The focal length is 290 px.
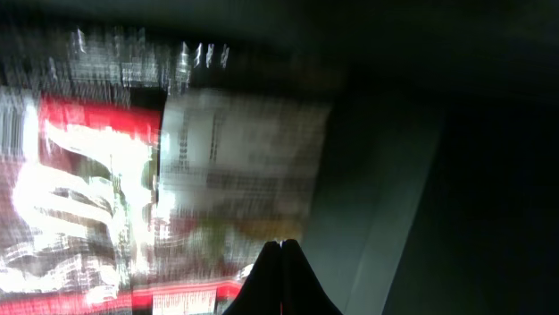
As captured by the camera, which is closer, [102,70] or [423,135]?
[102,70]

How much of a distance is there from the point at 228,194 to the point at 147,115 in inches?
1.42

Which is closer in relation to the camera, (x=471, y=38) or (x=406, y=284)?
(x=471, y=38)

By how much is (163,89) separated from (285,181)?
0.050m

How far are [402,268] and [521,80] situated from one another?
89 millimetres

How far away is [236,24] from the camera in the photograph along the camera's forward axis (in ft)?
0.280

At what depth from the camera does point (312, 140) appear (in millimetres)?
102

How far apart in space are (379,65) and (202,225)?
0.082 meters

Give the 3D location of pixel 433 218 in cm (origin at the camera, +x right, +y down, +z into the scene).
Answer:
(6.6, 2.6, 12.4)

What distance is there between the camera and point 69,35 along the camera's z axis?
7.9 cm

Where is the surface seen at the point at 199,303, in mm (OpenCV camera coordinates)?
(-32, 58, 114)

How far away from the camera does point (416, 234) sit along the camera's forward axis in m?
0.125

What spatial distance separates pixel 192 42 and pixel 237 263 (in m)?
0.078

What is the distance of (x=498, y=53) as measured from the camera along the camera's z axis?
0.333 ft

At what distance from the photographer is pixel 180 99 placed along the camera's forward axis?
89mm

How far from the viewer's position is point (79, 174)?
0.291 ft

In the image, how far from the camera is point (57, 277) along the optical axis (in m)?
0.098

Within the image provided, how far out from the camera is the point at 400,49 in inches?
3.81

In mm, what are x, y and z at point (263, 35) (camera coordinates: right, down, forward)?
(-5, -37, 88)

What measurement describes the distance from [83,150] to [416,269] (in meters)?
0.139
